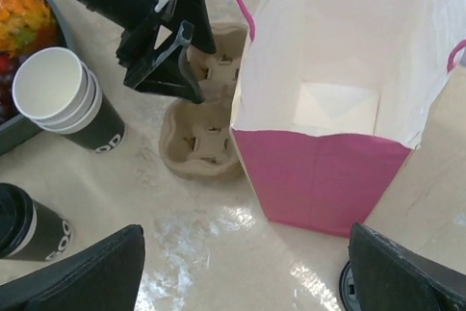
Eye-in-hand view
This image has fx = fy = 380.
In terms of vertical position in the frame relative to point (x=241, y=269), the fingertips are further up.
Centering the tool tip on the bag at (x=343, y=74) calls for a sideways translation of 125 mm to the right.
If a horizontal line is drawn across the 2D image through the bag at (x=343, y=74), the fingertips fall below it.
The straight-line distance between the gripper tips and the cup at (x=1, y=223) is 366 mm.
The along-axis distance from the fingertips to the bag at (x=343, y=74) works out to 352 mm.
